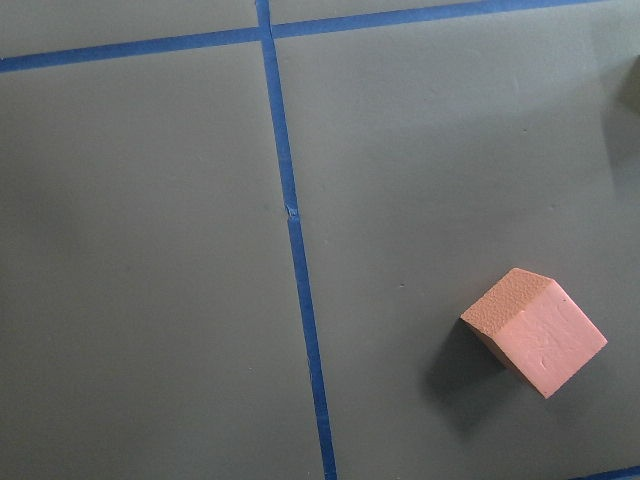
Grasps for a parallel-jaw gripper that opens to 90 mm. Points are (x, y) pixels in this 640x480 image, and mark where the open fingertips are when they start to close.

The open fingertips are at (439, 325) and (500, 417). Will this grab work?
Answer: No

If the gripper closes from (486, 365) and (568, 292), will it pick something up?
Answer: Yes

